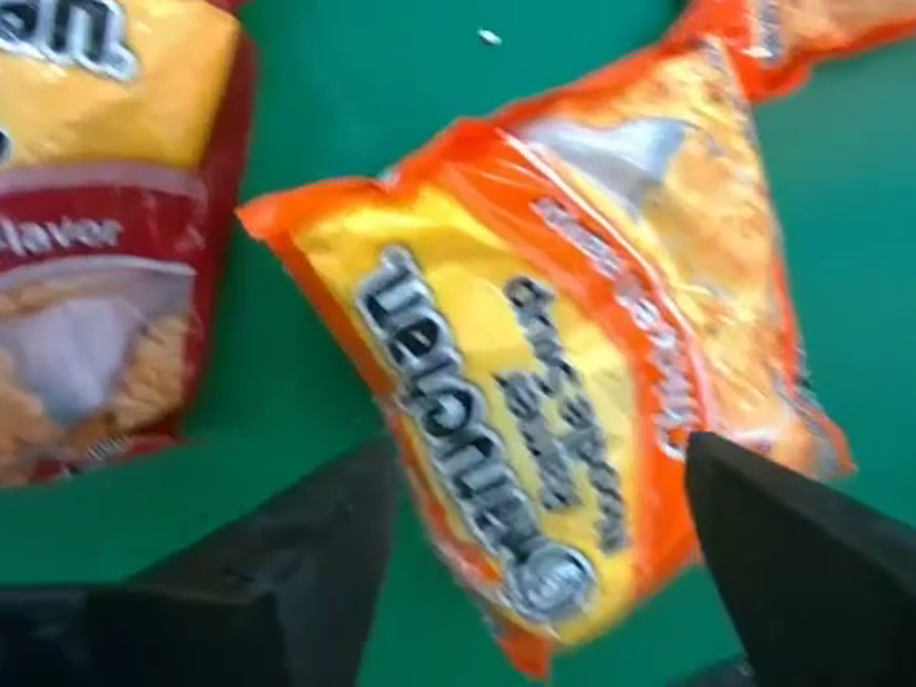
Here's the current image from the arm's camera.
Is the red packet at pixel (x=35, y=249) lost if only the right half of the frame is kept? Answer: yes
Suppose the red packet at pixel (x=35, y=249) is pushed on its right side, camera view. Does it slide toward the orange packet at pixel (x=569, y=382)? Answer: no
